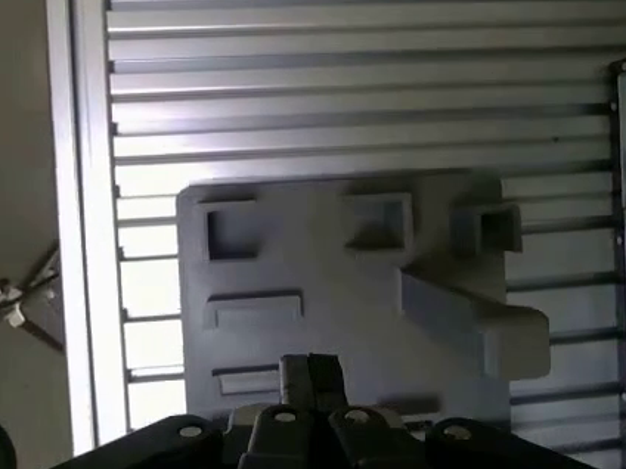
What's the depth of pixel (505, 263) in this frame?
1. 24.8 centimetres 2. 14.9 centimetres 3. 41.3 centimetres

3

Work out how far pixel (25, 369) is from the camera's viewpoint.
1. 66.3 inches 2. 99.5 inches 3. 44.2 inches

3

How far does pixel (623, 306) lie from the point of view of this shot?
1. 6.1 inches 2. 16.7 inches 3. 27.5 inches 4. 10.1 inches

2

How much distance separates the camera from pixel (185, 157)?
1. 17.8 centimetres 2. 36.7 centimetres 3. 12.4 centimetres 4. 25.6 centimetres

2

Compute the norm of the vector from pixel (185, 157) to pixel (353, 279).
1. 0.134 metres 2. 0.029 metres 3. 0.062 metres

1

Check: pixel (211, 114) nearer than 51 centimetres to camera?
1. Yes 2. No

1

